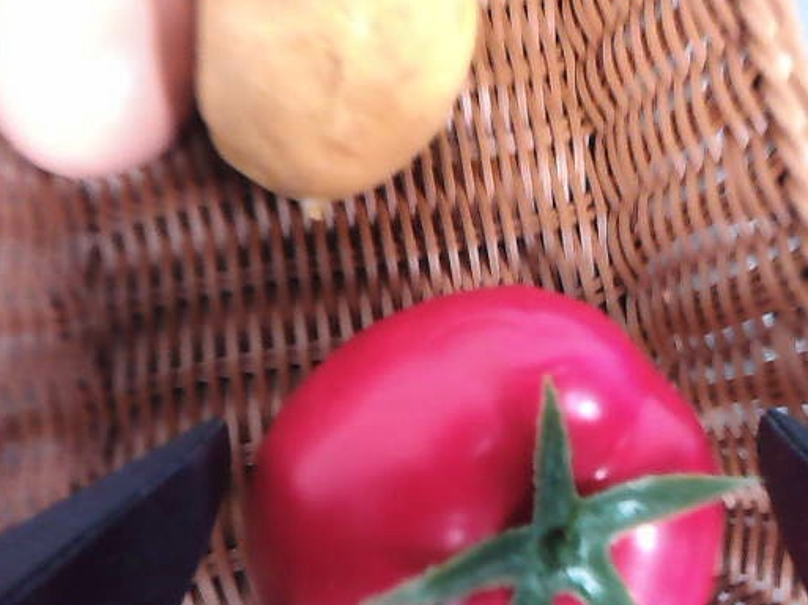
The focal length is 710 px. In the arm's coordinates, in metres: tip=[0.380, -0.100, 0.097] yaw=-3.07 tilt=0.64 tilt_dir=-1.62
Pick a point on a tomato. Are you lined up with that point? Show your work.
Tomato: pixel (396, 457)
Going straight down, the gripper lands at: (502, 434)
Offset right in the picture ≈ -0.017 m
Offset up in the picture ≈ -0.004 m
Picture right, in the arm's axes = (cos(yaw), sin(yaw)) = (cos(-3.07), sin(-3.07)) = (-0.997, -0.072)
Picture up, in the arm's axes = (-sin(yaw), cos(yaw)) = (0.072, -0.997)
Move = offset right * picture right + offset up * picture up = -0.017 * (-0.997, -0.072) + (-0.004) * (0.072, -0.997) = (0.017, 0.005) m
Target = tip + move = (0.380, -0.100) + (0.017, 0.005) = (0.397, -0.095) m
Distance to move = sqrt(0.017^2 + 0.005^2) = 0.018 m
Lined up (within 0.02 m)? 0.018 < 0.02, so yes
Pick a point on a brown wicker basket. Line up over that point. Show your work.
Brown wicker basket: pixel (633, 159)
Going straight down, the gripper lands at: (502, 434)
Offset right in the picture ≈ 0.040 m
Offset up in the picture ≈ 0.072 m
Picture right, in the arm's axes = (cos(yaw), sin(yaw)) = (cos(-3.07), sin(-3.07)) = (-0.997, -0.072)
Picture up, in the arm's axes = (-sin(yaw), cos(yaw)) = (0.072, -0.997)
Move = offset right * picture right + offset up * picture up = 0.040 * (-0.997, -0.072) + 0.072 * (0.072, -0.997) = (-0.035, -0.075) m
Target = tip + move = (0.380, -0.100) + (-0.035, -0.075) = (0.345, -0.175) m
Distance to move = sqrt((-0.035)^2 + (-0.075)^2) = 0.083 m
Lined up before moving (within 0.02 m)? 0.083 >= 0.02, so no
